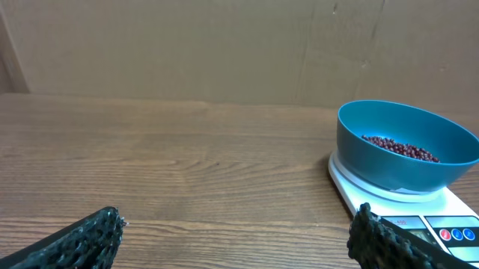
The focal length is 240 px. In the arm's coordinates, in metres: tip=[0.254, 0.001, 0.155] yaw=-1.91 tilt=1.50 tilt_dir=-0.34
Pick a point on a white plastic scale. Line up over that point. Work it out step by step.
White plastic scale: pixel (432, 214)
Spot straight below the gripper: below the image
Gap right in the image ≈ 0.248 m
Gap up in the image ≈ 0.144 m
Image right, in the arm's axes = (cos(yaw), sin(yaw)) = (cos(-1.91), sin(-1.91)) = (-0.333, -0.943)
Image up, in the arm's axes = (-sin(yaw), cos(yaw)) = (0.943, -0.333)
Move = gap right · image right + gap up · image up = 0.248 · (-0.333, -0.943) + 0.144 · (0.943, -0.333) = (0.053, -0.282) m
Target = tip + move = (0.254, 0.001) + (0.053, -0.282) = (0.307, -0.281) m
Distance to move = √(0.053² + (-0.282)²) = 0.287 m
Lined up already (within 0.02 m)? 0.287 ≥ 0.02, so no
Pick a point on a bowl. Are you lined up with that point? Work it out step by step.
Bowl: pixel (371, 118)
Spot straight below the gripper: below the image
Gap right in the image ≈ 0.221 m
Gap up in the image ≈ 0.292 m
Image right, in the arm's axes = (cos(yaw), sin(yaw)) = (cos(-1.91), sin(-1.91)) = (-0.333, -0.943)
Image up, in the arm's axes = (-sin(yaw), cos(yaw)) = (0.943, -0.333)
Move = gap right · image right + gap up · image up = 0.221 · (-0.333, -0.943) + 0.292 · (0.943, -0.333) = (0.202, -0.306) m
Target = tip + move = (0.254, 0.001) + (0.202, -0.306) = (0.456, -0.305) m
Distance to move = √(0.202² + (-0.306)²) = 0.367 m
Lined up (within 0.02 m)? 0.367 ≥ 0.02, so no
